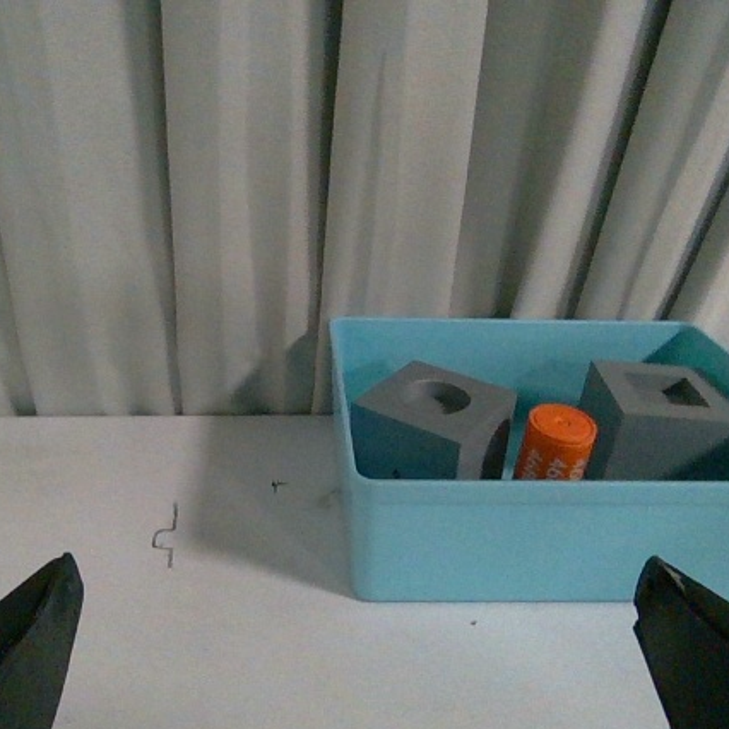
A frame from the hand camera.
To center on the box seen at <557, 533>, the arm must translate right.
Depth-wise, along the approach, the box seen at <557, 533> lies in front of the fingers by twenty-four centimetres.
